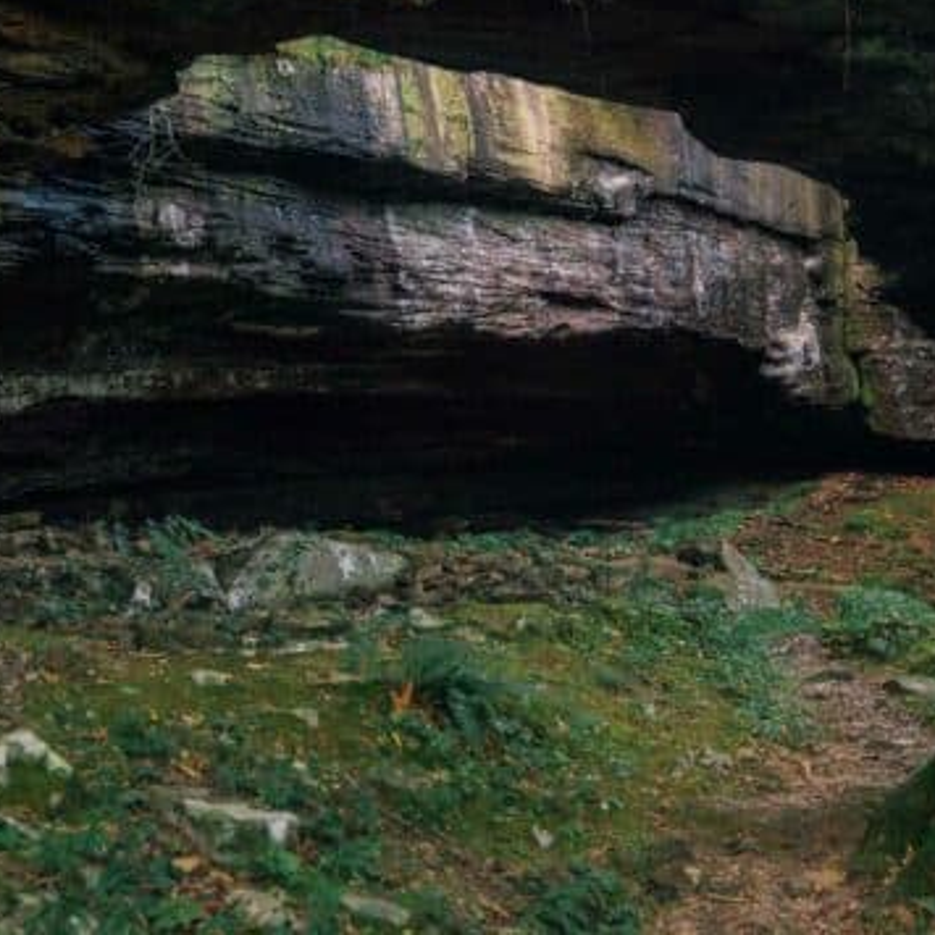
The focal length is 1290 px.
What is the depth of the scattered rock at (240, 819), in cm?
418.0
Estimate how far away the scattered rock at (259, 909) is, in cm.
369.5
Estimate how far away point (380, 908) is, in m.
3.951
